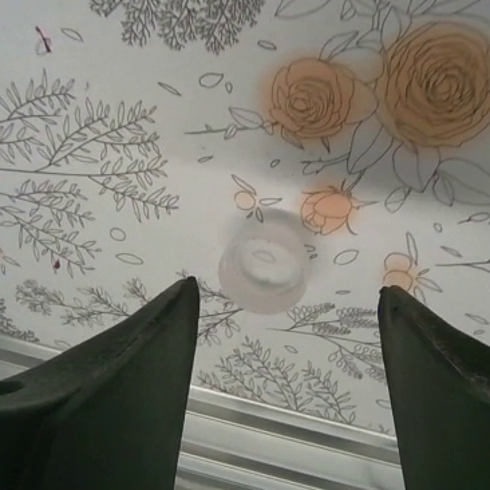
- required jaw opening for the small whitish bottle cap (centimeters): 3.3
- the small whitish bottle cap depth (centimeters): 20.3
